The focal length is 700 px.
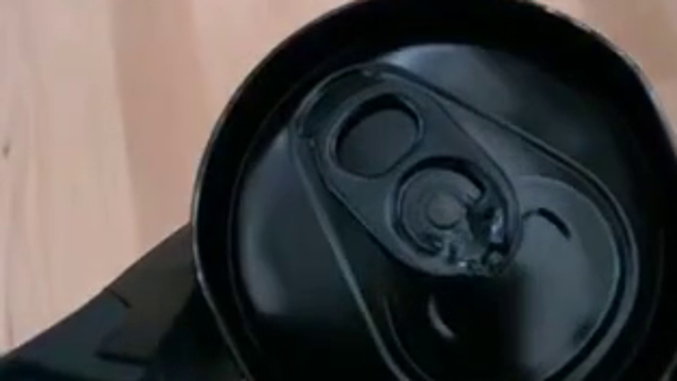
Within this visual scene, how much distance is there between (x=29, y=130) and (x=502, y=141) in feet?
1.202

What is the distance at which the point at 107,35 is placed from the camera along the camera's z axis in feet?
1.329

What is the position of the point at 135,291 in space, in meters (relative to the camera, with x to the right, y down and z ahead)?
(-0.022, 0.011, 0.077)

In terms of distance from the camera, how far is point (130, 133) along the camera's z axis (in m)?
0.389

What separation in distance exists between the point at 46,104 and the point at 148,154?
6.5 centimetres

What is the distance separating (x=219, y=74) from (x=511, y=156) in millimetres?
342

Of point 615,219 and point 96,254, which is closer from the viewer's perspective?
point 615,219

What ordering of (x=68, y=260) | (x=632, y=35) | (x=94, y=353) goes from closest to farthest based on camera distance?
(x=94, y=353) < (x=68, y=260) < (x=632, y=35)

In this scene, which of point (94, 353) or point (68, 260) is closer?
point (94, 353)

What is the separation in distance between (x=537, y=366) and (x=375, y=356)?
16 millimetres

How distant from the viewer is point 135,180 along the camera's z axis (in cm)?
38.2

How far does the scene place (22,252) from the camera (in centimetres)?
37.1

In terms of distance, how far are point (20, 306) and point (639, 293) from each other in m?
0.352

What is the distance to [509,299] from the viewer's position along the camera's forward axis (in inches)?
2.75

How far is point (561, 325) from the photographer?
0.225 ft

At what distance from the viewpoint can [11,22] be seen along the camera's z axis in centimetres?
40.7

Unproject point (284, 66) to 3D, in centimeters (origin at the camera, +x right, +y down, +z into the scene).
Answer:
(-0.6, -1.4, 8.0)

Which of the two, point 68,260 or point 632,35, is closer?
point 68,260

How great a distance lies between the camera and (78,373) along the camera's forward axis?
0.059m

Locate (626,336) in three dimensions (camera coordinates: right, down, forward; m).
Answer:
(0.029, 0.014, 0.070)

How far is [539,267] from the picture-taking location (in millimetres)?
70

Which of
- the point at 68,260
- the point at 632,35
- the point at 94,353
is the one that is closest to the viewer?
the point at 94,353
